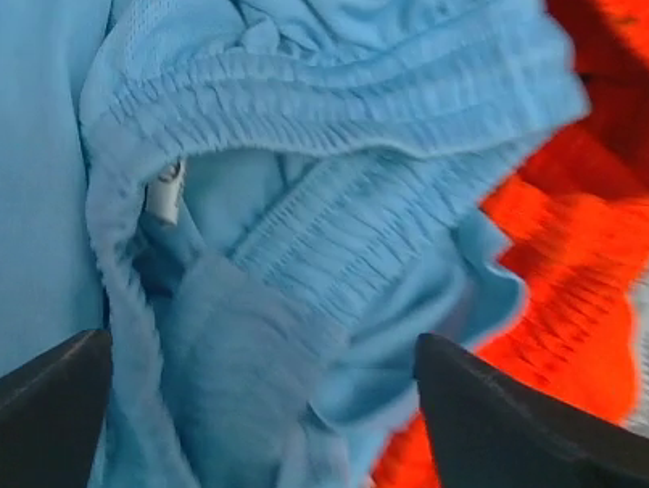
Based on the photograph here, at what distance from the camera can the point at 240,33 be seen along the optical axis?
0.627ft

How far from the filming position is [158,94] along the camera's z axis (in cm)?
17.6

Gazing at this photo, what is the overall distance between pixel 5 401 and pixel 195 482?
10.2 centimetres

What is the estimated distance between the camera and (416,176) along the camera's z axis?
0.201 meters

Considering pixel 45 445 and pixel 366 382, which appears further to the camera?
pixel 366 382

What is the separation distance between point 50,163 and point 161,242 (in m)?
0.040

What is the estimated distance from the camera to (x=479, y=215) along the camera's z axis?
0.696ft

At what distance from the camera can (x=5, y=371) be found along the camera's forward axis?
171mm

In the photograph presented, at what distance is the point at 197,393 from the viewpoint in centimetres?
19.5

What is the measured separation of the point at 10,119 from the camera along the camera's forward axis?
17.9 centimetres

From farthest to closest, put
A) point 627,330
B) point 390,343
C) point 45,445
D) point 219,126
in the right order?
1. point 627,330
2. point 390,343
3. point 219,126
4. point 45,445

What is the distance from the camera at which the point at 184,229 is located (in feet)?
0.631

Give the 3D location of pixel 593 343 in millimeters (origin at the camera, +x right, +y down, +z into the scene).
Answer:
(101, 38, 247)

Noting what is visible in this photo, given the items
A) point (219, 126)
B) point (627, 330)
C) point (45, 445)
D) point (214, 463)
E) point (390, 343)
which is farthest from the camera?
point (627, 330)

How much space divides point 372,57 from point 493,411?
0.124 meters

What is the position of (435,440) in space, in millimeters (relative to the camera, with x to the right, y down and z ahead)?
(23, 41, 134)

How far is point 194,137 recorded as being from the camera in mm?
174

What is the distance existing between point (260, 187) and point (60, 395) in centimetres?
10.3

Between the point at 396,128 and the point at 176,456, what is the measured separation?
0.116 metres

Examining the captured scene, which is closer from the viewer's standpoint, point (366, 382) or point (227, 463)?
point (227, 463)

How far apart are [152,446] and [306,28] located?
0.131 m

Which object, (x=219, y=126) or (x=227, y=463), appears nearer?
(x=219, y=126)

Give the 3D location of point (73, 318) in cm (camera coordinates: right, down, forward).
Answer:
(-7.3, 2.2, 17.7)
